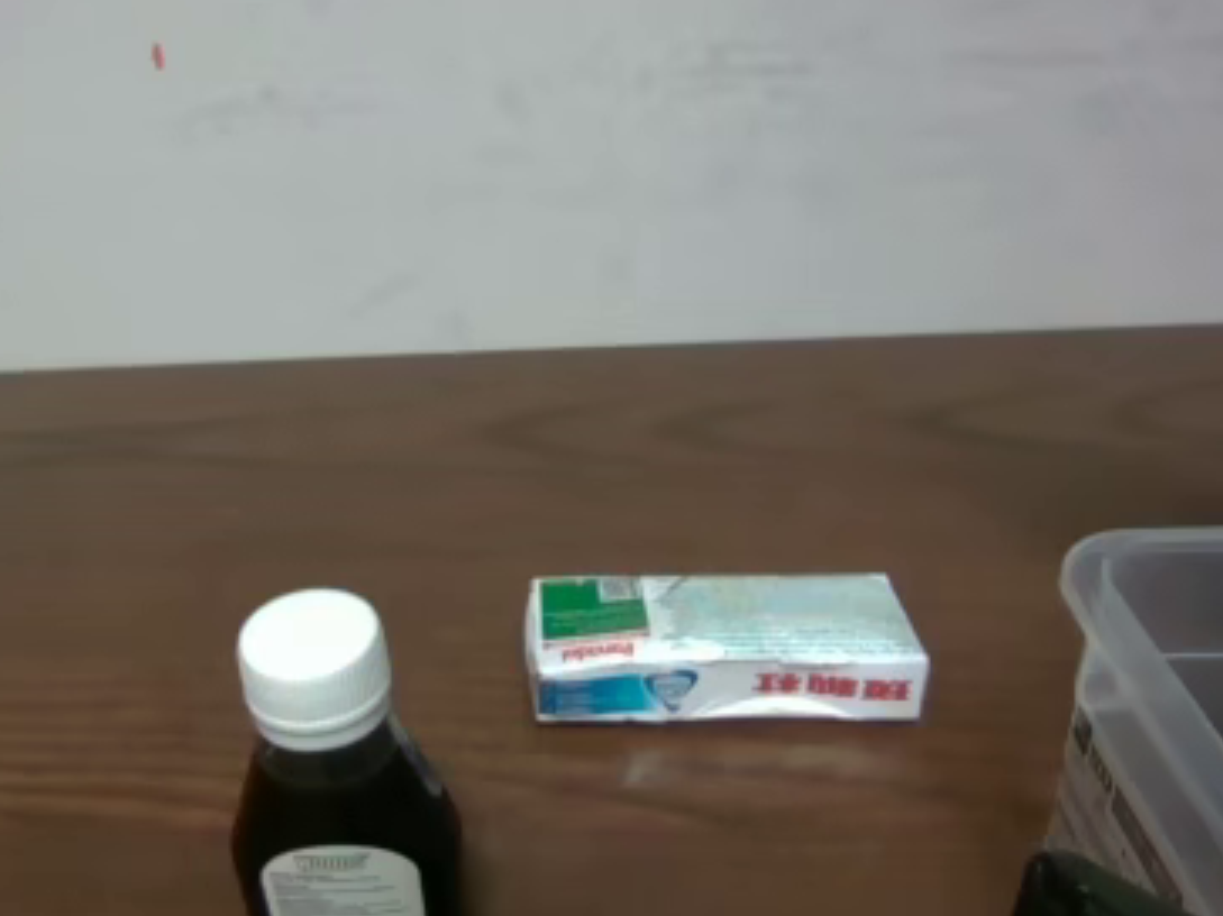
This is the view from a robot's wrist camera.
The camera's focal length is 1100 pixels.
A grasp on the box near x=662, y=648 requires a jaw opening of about 46 mm.
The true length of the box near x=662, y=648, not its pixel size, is 119 mm.
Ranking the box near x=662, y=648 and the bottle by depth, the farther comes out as the box.
